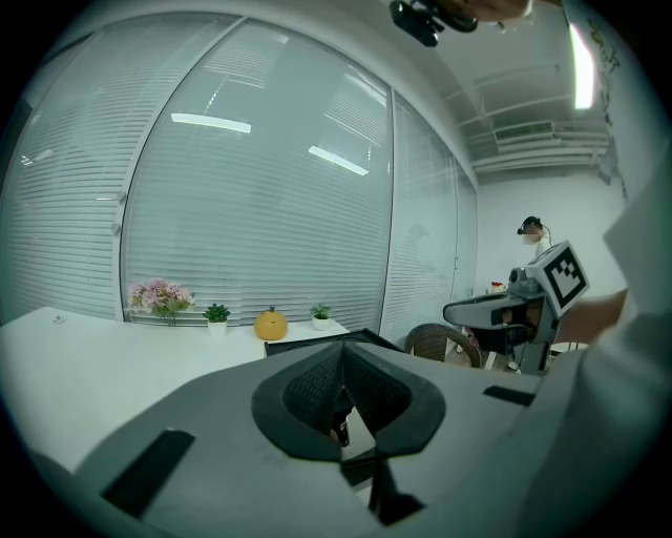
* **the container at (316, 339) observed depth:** 31.8 centimetres
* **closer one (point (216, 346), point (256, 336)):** point (216, 346)
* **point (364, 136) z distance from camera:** 67.6 centimetres
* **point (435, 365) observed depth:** 6.4 centimetres
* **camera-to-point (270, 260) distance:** 50.4 centimetres
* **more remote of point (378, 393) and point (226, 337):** point (226, 337)
